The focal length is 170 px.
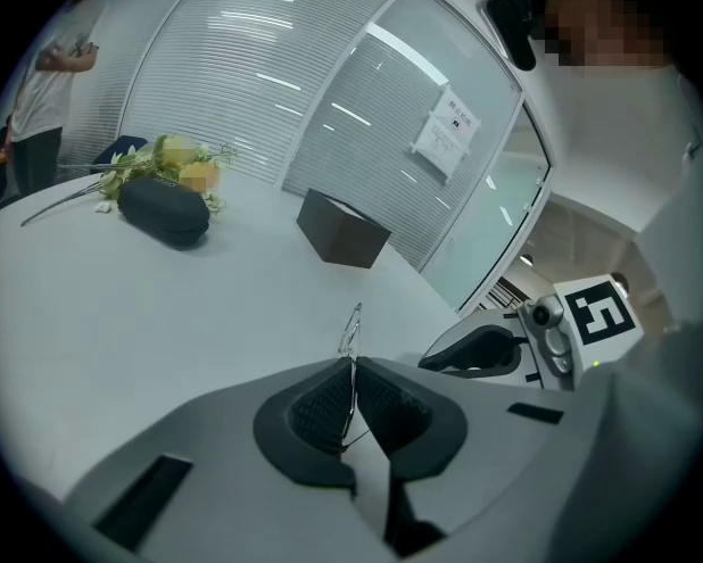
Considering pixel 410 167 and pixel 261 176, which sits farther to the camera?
pixel 410 167

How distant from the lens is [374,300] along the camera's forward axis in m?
0.284

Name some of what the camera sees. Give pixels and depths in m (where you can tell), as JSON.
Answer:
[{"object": "black case", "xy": [163, 210]}, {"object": "dark box", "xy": [341, 229], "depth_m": 0.285}]

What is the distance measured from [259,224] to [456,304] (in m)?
2.129

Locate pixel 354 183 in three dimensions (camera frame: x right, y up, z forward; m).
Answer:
(0.014, 0.511, 0.819)

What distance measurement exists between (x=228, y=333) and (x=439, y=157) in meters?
1.192

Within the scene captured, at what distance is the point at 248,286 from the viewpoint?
0.578ft

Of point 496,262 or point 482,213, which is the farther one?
point 496,262

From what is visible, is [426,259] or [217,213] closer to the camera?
[217,213]

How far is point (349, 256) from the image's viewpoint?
0.335 metres

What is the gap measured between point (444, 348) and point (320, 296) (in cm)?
15.8

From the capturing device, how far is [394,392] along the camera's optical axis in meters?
0.071

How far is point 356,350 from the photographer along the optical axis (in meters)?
0.176

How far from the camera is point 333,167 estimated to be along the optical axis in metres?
0.753

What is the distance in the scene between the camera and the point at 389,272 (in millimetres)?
438

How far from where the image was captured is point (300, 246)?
0.320m

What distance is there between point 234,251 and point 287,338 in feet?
0.493

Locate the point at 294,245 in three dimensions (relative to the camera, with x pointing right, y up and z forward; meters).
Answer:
(-0.109, 0.069, 0.311)
